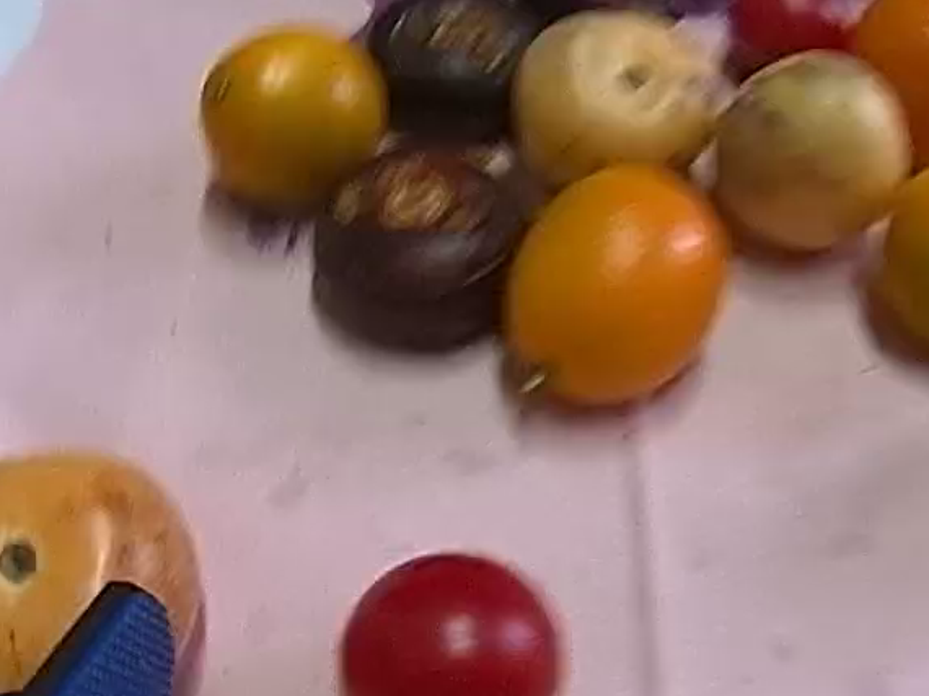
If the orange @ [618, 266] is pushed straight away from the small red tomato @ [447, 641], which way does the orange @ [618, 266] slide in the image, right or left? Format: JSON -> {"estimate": "right"}
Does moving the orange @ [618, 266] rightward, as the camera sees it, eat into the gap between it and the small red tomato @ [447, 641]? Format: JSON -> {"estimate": "no"}
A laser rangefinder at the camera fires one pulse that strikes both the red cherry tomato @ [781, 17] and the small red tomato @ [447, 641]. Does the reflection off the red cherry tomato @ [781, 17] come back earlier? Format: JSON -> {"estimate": "no"}
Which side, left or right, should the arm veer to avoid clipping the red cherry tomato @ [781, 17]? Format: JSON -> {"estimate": "left"}
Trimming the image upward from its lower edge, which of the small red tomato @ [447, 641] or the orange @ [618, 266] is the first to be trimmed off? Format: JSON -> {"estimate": "the small red tomato"}
